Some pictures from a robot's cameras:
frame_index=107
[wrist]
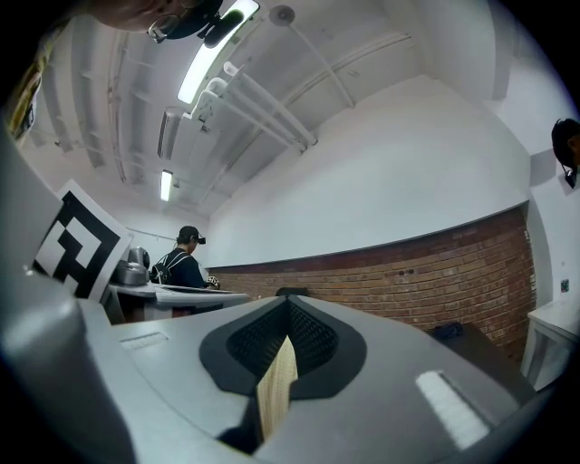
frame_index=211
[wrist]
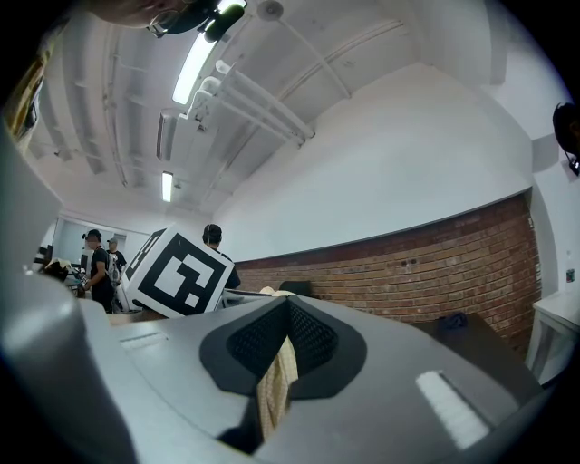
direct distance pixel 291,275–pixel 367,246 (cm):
93
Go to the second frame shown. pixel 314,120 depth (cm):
153
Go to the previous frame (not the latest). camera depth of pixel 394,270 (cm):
87
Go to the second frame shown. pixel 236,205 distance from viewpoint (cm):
284
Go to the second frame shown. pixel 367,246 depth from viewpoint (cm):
104
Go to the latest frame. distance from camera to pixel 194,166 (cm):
174
